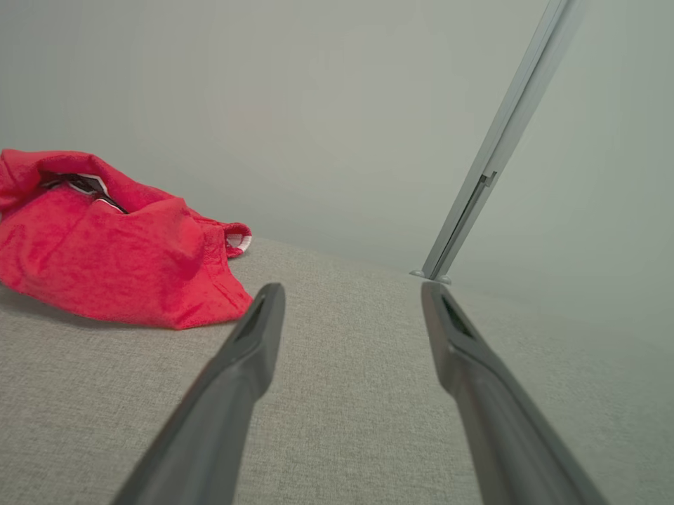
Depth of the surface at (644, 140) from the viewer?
65.4 centimeters

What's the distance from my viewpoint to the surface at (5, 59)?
61.0 centimeters

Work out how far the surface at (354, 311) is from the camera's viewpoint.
35.3 centimeters

